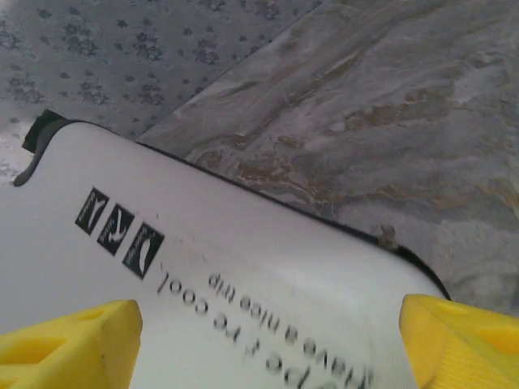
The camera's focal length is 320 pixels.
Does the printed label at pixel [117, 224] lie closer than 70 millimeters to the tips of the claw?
No

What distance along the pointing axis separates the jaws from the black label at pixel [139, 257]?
76 millimeters

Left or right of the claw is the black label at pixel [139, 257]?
Left

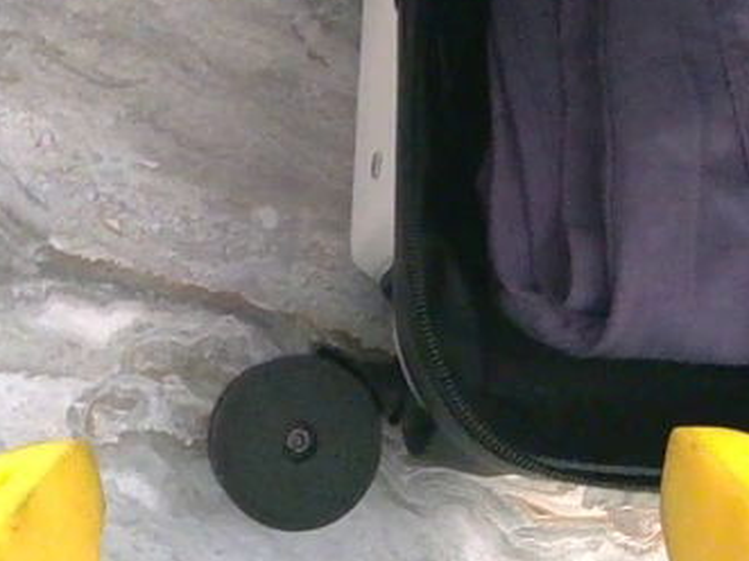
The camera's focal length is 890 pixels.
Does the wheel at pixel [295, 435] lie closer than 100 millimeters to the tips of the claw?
No

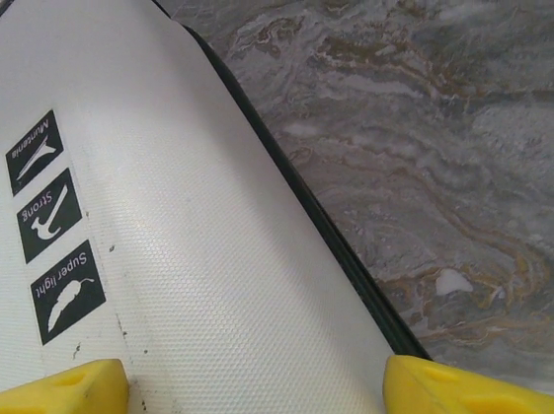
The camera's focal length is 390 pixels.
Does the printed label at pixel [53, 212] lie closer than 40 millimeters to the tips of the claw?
No

